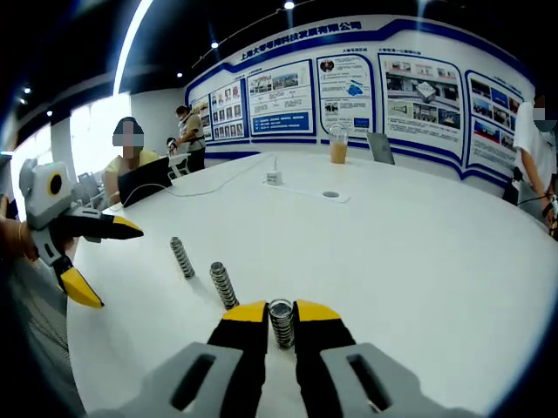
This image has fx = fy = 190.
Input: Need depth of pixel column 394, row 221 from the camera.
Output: Pixel column 394, row 221 sits about 30.3 centimeters away.
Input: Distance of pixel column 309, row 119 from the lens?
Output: The depth is 210.4 centimeters.
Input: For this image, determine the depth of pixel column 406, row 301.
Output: It's about 15.1 centimeters away.
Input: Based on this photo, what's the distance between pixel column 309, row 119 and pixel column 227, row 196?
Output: Somewhere around 207.3 centimeters.
